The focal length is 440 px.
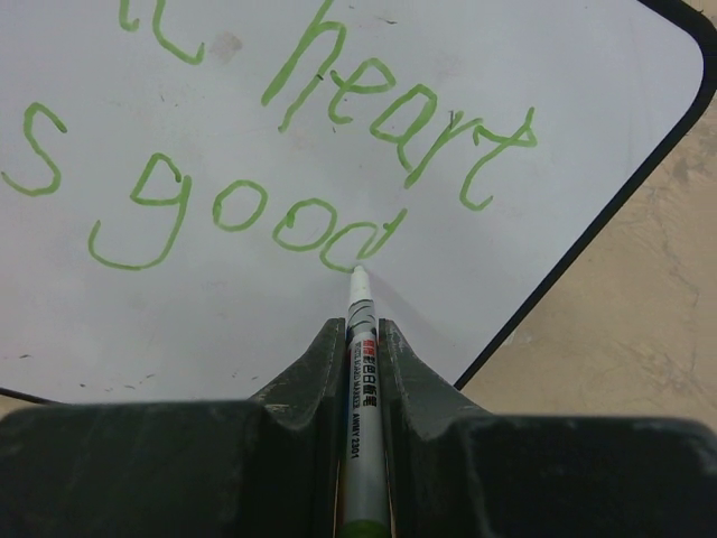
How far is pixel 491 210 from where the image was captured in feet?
0.590

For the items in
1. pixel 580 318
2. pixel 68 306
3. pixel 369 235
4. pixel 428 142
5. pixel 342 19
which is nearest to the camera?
pixel 342 19

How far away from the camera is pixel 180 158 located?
0.166 meters

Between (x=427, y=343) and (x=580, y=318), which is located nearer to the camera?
(x=427, y=343)

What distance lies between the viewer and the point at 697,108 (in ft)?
0.511

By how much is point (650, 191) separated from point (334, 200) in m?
0.291

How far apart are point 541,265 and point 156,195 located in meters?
0.166

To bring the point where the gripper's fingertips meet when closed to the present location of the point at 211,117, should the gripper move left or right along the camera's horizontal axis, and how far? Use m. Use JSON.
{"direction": "left", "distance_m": 0.054}

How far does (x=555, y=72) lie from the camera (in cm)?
14.9

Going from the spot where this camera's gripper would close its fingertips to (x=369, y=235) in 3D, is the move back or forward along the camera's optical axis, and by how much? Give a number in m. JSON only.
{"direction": "forward", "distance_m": 0.037}

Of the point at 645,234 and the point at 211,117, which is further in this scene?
the point at 645,234

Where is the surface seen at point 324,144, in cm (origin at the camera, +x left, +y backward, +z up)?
(1.6, -16.3, 4.9)

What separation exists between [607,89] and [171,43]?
0.149 metres

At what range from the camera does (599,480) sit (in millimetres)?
30

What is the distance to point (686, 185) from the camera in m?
0.347

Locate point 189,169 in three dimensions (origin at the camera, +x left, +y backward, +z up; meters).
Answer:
(0.068, -0.168, 0.041)

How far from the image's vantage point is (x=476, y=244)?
0.189 metres

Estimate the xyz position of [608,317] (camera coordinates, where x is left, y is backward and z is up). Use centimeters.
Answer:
(-18.4, -33.3, -3.2)

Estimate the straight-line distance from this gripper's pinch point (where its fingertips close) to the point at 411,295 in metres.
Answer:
0.060

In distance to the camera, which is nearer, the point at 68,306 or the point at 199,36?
the point at 199,36

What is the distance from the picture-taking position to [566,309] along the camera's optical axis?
1.079 feet

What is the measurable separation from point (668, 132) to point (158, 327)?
234 mm

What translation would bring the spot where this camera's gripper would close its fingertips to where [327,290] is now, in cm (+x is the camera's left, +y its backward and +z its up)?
(1.7, -5.3, 1.1)

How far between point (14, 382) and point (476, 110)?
27.4cm

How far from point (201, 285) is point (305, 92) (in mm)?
99

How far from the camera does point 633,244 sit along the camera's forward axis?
13.33 inches

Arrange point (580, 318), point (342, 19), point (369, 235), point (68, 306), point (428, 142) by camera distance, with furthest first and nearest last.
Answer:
point (580, 318) > point (68, 306) > point (369, 235) > point (428, 142) > point (342, 19)
